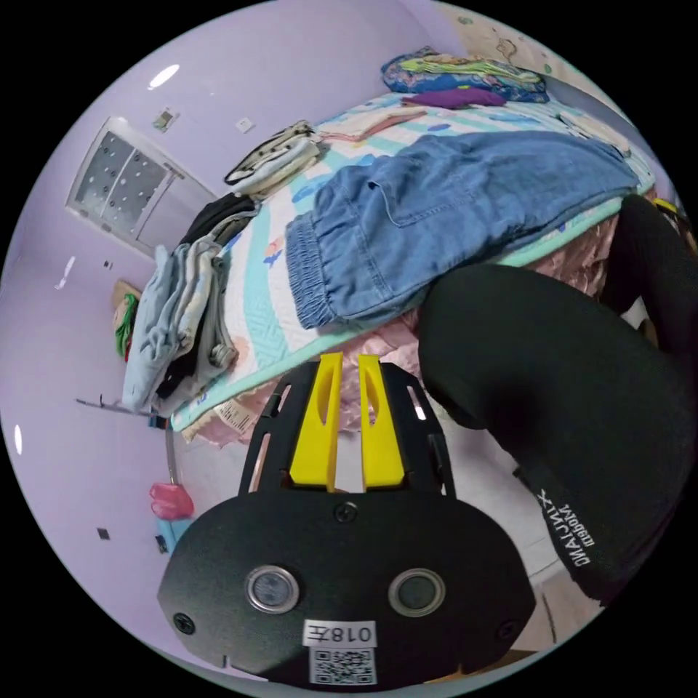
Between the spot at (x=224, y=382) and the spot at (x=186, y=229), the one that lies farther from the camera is the spot at (x=186, y=229).
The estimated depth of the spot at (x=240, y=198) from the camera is 23.6in.
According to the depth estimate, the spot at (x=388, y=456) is 2.7in from the camera.
